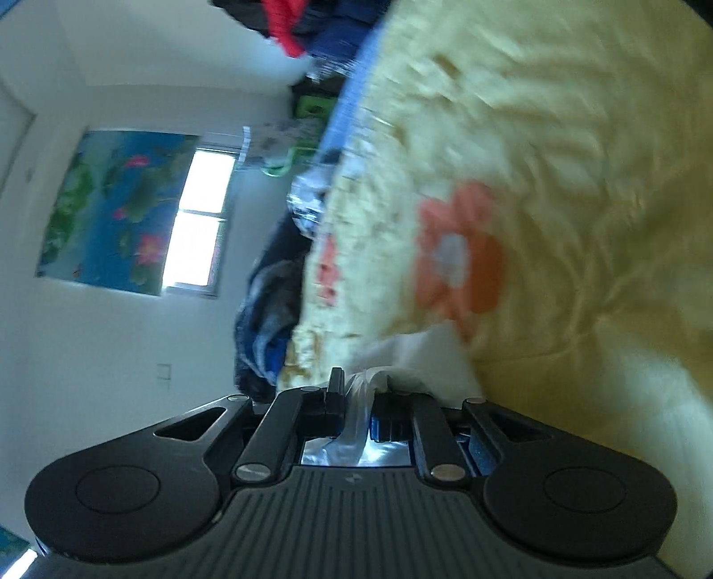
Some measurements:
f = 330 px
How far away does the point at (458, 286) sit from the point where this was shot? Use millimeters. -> 172
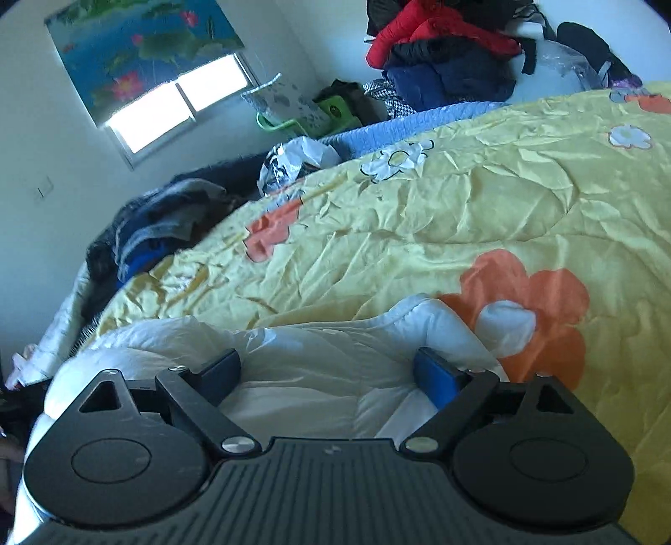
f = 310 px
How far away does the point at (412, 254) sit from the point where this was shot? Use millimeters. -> 205
